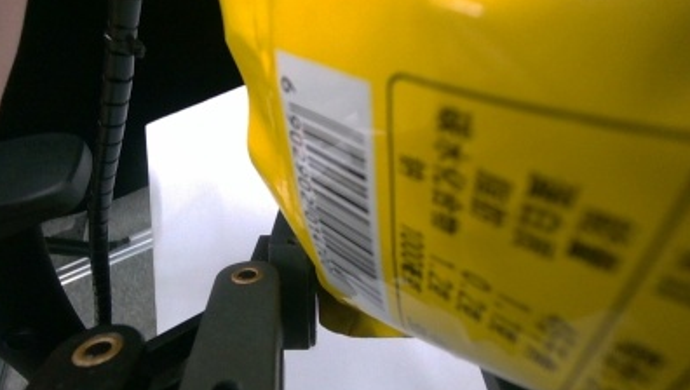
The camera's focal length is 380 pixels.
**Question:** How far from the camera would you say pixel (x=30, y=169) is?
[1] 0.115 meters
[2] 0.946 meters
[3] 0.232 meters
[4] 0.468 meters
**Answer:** [3] 0.232 meters

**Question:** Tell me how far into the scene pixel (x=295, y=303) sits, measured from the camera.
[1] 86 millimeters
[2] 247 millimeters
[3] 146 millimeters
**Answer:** [1] 86 millimeters

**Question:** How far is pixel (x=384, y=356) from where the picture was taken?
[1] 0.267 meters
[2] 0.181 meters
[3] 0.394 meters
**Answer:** [2] 0.181 meters

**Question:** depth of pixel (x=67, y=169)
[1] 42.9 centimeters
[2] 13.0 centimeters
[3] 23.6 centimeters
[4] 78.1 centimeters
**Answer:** [3] 23.6 centimeters

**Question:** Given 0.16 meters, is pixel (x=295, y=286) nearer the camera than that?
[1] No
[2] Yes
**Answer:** [2] Yes

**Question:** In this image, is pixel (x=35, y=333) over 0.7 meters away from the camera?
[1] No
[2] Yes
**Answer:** [1] No

